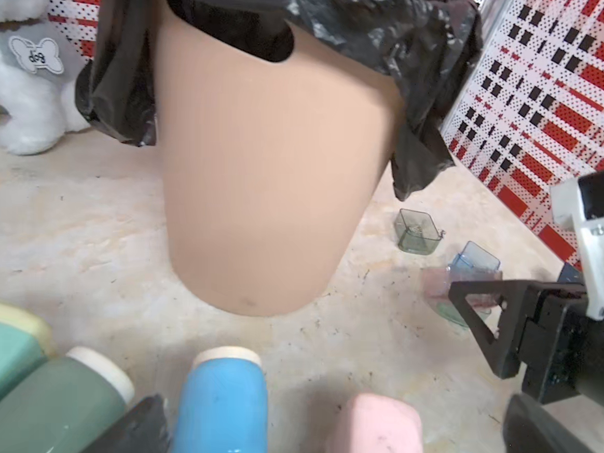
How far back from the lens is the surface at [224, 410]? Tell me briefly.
Approximately 0.220 m.
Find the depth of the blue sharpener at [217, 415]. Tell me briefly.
I'd say 0.219 m.
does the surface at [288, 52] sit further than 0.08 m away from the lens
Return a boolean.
True
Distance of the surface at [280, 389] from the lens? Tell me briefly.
0.316 m from the camera.
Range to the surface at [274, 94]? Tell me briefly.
The camera is 0.197 m from the surface at [274, 94].
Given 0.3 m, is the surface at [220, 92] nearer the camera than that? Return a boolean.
True
